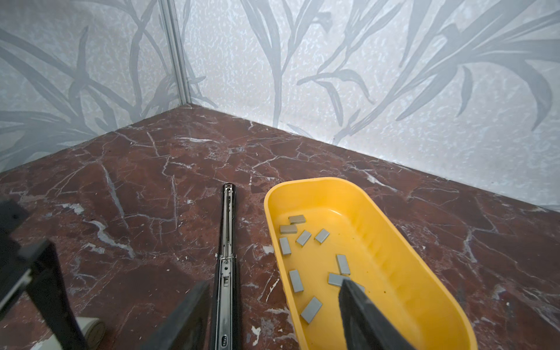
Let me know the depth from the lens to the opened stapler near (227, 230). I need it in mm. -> Approximately 293 mm
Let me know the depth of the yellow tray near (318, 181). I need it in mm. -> Approximately 334 mm
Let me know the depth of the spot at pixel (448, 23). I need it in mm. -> Approximately 385 mm
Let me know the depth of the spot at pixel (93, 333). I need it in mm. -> Approximately 198 mm
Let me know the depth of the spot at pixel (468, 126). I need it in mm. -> Approximately 443 mm
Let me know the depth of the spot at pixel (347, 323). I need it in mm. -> Approximately 84 mm
